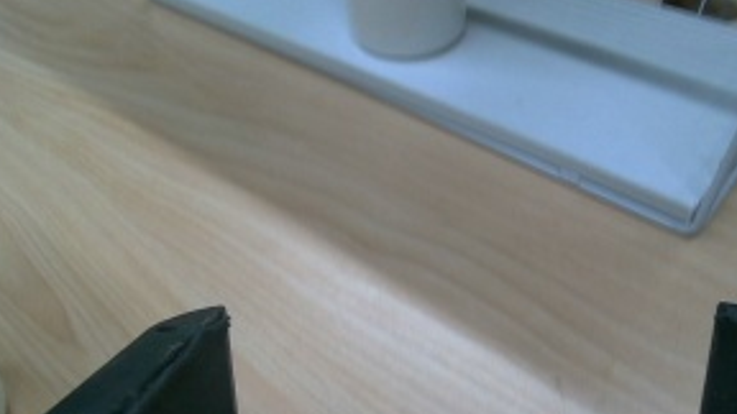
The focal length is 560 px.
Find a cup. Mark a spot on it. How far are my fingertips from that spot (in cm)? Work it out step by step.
Where the fingertips would meet: pixel (462, 320), depth ~ 11.2 cm
Cup: pixel (405, 14), depth ~ 27.4 cm
Ahead = object depth - fingertip depth = 27.4 - 11.2 = 16.2 cm
Right of the fingertips ~ -1.5 cm
Down from the fingertips ~ -14.2 cm
Straight-line distance = sqrt(ahead**2 + right**2 + down**2) = sqrt(16.2**2 + (-1.5)**2 + (-14.2)**2) = 21.6 cm
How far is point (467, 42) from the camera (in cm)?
30.5
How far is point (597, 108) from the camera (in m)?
0.263
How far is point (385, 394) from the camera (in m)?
0.195
